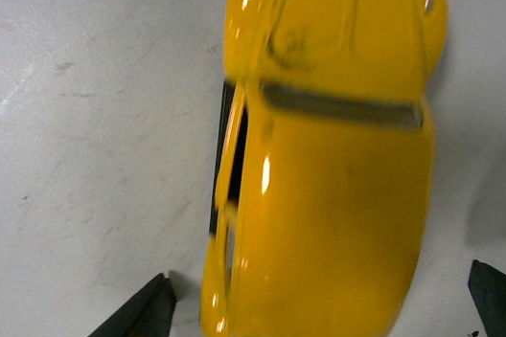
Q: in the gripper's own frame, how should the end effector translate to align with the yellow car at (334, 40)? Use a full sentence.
To point right at the yellow car, I need to shift 0.3 cm right and 5.9 cm up.
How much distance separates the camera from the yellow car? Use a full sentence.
The camera sees the yellow car at a depth of 6.8 cm.
